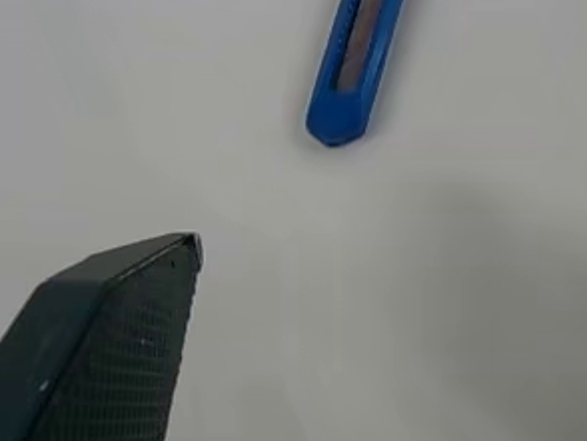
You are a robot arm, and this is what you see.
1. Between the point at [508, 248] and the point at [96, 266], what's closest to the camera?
It looks like the point at [96, 266] is nearer.
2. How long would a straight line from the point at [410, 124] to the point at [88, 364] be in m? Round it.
Roughly 0.11 meters in a straight line.
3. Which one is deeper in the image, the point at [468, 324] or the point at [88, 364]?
The point at [468, 324] is farther.
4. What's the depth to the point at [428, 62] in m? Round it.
That's 0.17 meters.
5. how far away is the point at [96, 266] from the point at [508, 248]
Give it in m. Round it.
Roughly 0.08 meters.
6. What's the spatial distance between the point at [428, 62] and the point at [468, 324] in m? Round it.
Close to 0.07 meters.
